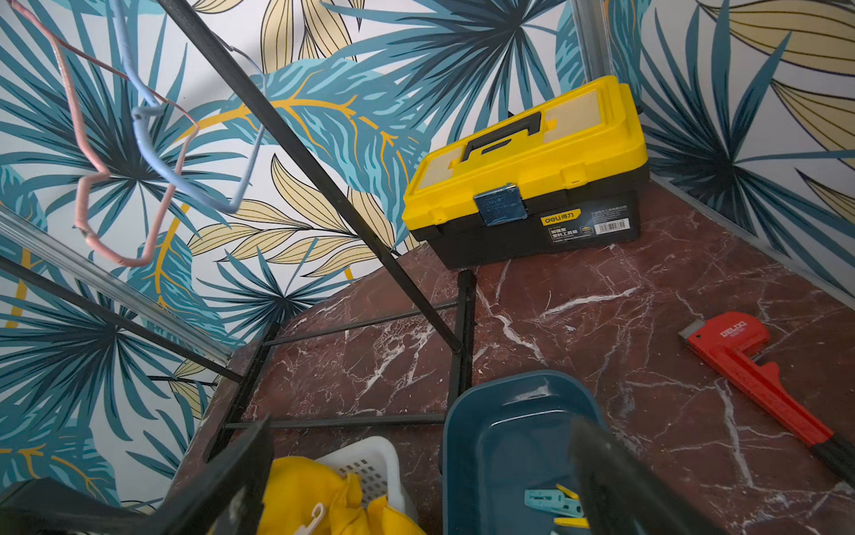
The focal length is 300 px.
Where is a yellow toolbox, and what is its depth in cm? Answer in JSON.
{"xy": [532, 186], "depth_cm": 41.0}
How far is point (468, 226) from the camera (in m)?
0.50
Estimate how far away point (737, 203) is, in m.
0.41
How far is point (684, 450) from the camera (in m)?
0.28
